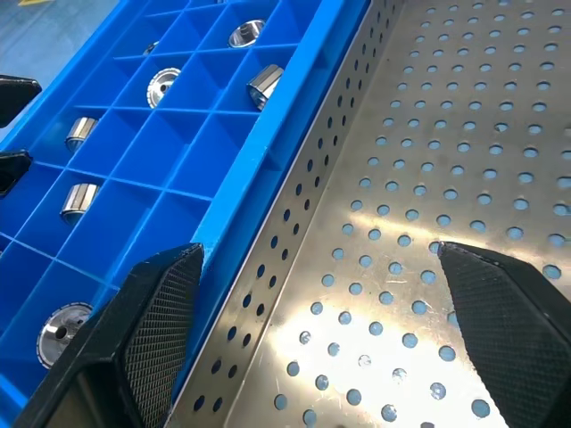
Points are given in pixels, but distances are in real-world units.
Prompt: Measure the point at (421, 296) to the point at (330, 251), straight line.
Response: around 5.3 centimeters

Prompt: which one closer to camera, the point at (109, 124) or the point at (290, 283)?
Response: the point at (290, 283)

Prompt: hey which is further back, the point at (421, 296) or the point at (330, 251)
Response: the point at (330, 251)

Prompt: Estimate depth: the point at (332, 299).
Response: around 18.8 centimeters

